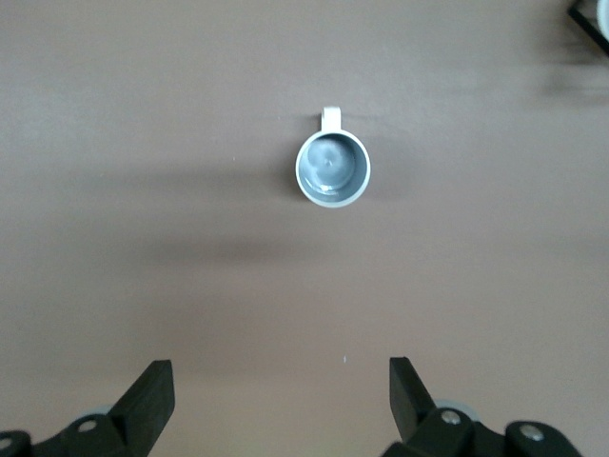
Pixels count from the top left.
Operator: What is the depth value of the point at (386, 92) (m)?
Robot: Depth: 0.476 m.
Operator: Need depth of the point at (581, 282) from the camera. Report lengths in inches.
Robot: The point at (581, 282) sits about 21.1 in away.
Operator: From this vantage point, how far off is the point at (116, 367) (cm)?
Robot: 57.2 cm.
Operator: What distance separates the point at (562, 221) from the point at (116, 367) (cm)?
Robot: Estimated: 70.0 cm.
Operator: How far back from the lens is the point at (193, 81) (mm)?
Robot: 474 mm from the camera.
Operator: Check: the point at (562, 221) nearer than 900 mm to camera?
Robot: yep
